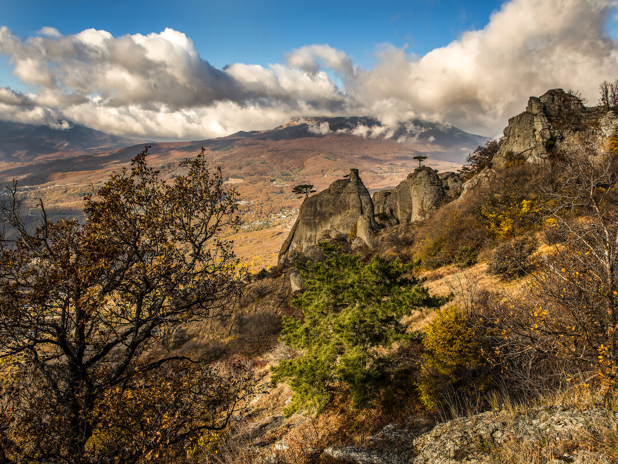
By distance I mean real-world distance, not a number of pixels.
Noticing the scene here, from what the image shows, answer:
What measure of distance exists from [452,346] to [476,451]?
9.61 feet

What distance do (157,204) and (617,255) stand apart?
10.5 meters

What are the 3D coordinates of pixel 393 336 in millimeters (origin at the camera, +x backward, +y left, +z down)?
(-9385, -2670, 3284)

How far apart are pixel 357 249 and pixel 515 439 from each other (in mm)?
29195

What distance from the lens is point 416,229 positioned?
101 feet

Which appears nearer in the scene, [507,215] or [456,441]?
[456,441]

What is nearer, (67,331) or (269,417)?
(67,331)

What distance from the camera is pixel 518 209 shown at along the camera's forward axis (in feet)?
66.2

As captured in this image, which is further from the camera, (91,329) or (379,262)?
(379,262)

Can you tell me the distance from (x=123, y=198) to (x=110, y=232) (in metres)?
0.94

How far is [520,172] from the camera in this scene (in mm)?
23820

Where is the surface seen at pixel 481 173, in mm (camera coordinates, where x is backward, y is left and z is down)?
(-29444, -17128, -5780)

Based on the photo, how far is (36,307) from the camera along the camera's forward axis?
6063 mm

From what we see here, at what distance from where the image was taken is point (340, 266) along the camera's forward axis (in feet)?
36.0

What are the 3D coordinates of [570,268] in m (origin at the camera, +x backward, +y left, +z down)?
(-6.40, -5.66, 0.79)

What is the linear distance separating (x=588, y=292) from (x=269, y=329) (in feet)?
72.4

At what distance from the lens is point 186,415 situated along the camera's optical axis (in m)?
6.49

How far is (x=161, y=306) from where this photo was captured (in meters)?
7.42

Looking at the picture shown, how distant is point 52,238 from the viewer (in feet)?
23.6

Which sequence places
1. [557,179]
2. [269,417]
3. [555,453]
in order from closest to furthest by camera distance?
[555,453] < [269,417] < [557,179]

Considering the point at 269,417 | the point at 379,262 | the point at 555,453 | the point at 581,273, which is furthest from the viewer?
the point at 269,417

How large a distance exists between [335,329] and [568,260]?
6409 mm

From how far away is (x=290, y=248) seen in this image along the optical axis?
45292 mm
